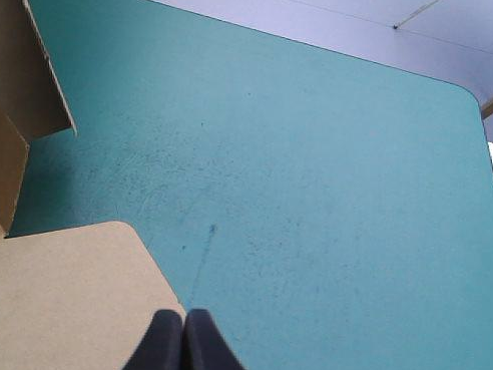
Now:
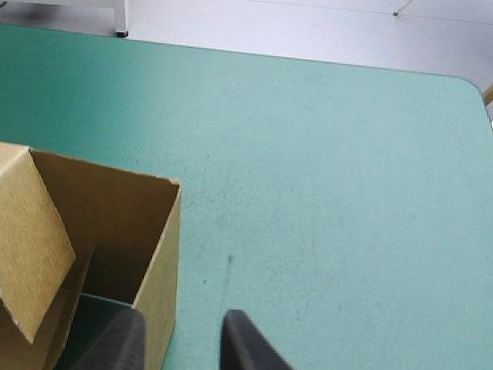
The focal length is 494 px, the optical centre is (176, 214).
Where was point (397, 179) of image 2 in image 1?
[388, 174]
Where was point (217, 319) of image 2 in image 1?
[192, 286]
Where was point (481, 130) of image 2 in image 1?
[475, 140]
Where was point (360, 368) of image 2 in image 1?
[330, 351]
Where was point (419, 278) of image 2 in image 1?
[398, 271]
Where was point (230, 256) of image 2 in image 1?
[213, 226]
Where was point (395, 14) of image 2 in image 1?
[394, 27]
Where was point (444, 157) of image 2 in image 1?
[436, 159]
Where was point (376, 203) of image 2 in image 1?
[365, 193]
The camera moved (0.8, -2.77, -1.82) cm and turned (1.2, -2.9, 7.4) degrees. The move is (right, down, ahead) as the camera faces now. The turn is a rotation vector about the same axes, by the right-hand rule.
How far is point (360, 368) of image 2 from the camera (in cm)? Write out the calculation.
In image 1: (330, 351)
Lens distortion: small
With the camera's turn undone = (330, 351) rotated by (-1.2, 2.9, -7.4) degrees = (376, 342)
Shift in y = 342 - 368 = -26 px
Pixels from centre = 342 - 214 = 128 px
Depth = (focal length * move down - pixels from centre * move ahead) / shift = (494 * (-2.77) - 128 * (-1.82)) / (-26) = (-1368.38 - (-232.96)) / (-26) = -1135.42 / (-26) = 43.7 cm
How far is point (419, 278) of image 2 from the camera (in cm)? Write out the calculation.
In image 1: (398, 271)
Lens distortion: small
With the camera's turn undone = (398, 271) rotated by (-1.2, 2.9, -7.4) degrees = (436, 252)
Shift in y = 252 - 278 = -26 px
Pixels from centre = 252 - 214 = 38 px
Depth = (focal length * move down - pixels from centre * move ahead) / shift = (494 * (-2.77) - 38 * (-1.82)) / (-26) = (-1368.38 - (-69.16)) / (-26) = -1299.22 / (-26) = 50.0 cm
